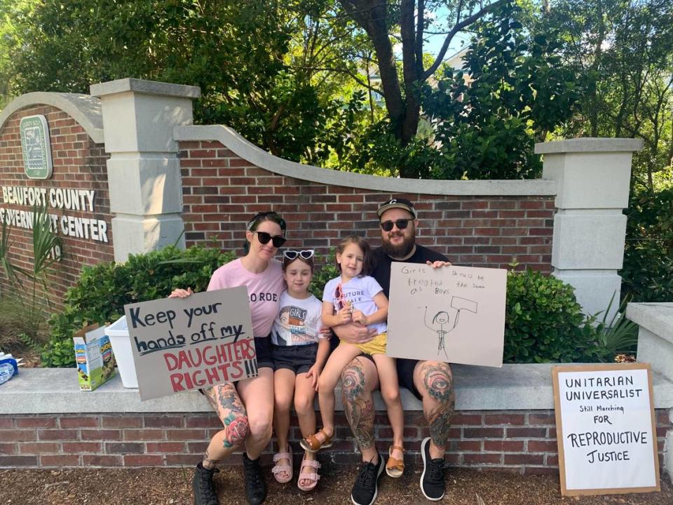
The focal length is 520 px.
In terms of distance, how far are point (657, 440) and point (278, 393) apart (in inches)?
78.6

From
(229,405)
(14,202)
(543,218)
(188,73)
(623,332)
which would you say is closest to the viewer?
(229,405)

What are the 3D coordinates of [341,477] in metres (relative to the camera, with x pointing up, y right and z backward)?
(-1.18, 0.03, -2.72)

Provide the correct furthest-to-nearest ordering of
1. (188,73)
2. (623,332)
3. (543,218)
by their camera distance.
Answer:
1. (188,73)
2. (543,218)
3. (623,332)

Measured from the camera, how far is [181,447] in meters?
2.79

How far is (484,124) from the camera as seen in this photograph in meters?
5.08

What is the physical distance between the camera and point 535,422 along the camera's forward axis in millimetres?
2717

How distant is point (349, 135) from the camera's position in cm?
738

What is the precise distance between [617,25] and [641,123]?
1.22 metres

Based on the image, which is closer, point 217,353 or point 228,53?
point 217,353

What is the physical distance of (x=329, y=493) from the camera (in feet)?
8.58

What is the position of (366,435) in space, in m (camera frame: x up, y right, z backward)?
(-0.90, 0.15, -2.57)

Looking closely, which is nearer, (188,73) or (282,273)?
(282,273)

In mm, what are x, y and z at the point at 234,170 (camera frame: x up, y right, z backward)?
(707, -883, -4488)

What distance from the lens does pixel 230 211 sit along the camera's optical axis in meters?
4.55

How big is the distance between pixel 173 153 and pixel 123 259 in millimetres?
1057

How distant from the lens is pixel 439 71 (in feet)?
23.0

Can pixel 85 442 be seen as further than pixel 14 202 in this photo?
No

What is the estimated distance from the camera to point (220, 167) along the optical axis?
4.50m

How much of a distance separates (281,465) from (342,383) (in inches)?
21.9

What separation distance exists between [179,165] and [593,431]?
3674mm

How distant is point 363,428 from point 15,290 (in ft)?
12.6

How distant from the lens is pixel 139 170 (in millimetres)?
4305
